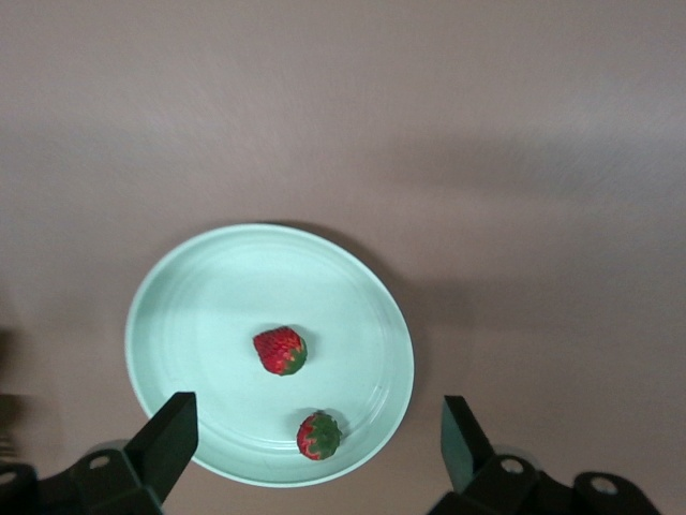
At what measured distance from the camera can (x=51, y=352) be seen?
323mm

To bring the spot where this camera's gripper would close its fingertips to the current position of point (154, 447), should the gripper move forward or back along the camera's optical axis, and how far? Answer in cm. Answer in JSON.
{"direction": "back", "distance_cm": 4.7}

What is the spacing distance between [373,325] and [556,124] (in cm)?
17.2

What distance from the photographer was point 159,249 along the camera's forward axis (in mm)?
294

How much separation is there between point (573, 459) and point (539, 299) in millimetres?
135

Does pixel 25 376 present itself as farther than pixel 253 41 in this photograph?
Yes

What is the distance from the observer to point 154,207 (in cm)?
28.6

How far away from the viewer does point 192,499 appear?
351mm

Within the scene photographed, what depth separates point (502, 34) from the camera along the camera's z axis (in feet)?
0.794

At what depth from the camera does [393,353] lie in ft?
0.935

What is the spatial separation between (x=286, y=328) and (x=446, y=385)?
0.409ft

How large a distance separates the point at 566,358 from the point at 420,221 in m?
0.145

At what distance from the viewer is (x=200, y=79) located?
0.856ft

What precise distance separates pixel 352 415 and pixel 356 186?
0.167 metres

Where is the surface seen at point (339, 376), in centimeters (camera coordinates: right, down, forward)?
(-0.5, 8.3, 30.3)

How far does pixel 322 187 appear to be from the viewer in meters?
0.273

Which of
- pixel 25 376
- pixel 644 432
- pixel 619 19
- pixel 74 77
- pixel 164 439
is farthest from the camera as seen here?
pixel 25 376

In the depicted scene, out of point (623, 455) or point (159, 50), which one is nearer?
point (159, 50)

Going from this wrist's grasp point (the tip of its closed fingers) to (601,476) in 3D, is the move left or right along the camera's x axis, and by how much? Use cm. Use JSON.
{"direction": "right", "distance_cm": 7.1}

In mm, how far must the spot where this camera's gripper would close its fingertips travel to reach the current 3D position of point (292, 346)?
115

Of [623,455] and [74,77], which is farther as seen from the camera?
[623,455]

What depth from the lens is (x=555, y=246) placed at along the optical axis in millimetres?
273

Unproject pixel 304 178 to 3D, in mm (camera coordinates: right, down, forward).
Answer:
(-27, -55, 273)

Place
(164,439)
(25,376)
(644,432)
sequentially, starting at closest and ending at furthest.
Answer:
(164,439), (644,432), (25,376)

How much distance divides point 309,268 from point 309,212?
0.123 feet

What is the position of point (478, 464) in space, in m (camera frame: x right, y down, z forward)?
(0.036, 0.055, 0.113)

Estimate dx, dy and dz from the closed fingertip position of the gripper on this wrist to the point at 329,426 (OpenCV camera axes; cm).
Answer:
(-0.2, 5.7, 13.6)
